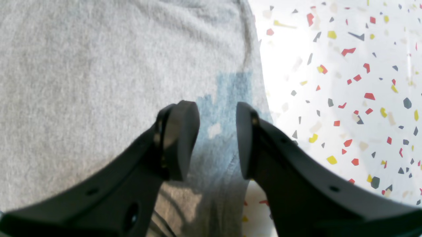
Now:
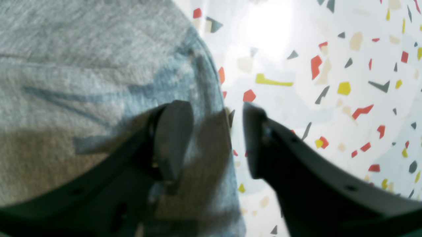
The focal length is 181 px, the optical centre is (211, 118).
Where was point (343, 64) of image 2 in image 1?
[327, 20]
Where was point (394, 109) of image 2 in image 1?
[372, 52]
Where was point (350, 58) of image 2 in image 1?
[331, 17]
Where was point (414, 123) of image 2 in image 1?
[392, 63]
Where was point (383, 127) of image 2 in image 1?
[367, 63]
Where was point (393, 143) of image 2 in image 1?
[379, 77]
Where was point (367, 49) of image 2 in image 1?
[341, 13]
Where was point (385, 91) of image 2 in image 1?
[361, 39]
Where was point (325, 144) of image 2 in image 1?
[325, 69]
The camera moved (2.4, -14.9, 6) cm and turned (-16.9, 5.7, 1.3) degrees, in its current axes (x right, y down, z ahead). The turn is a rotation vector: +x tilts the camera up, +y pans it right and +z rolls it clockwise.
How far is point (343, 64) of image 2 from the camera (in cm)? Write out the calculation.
Match in image 1: (327, 20)
Lens distortion: small
With the camera's turn undone = (327, 20) rotated by (16.9, -5.7, -1.3) degrees = (324, -58)
Parallax in y = -58 - 64 = -122 px
Pixels from centre = -58 - 118 = -176 px
Depth = (focal length * move down - pixels from centre * move ahead) / parallax = (181 * (-14.9) - (-176) * 6) / (-122) = (-2696.9 - (-1056)) / (-122) = -1640.9 / (-122) = 13.5 cm
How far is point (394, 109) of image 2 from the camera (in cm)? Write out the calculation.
Match in image 1: (372, 52)
Lens distortion: small
With the camera's turn undone = (372, 52) rotated by (16.9, -5.7, -1.3) degrees = (363, -13)
Parallax in y = -13 - 109 = -122 px
Pixels from centre = -13 - 118 = -131 px
Depth = (focal length * move down - pixels from centre * move ahead) / parallax = (181 * (-14.9) - (-131) * 6) / (-122) = (-2696.9 - (-786)) / (-122) = -1910.9 / (-122) = 15.7 cm
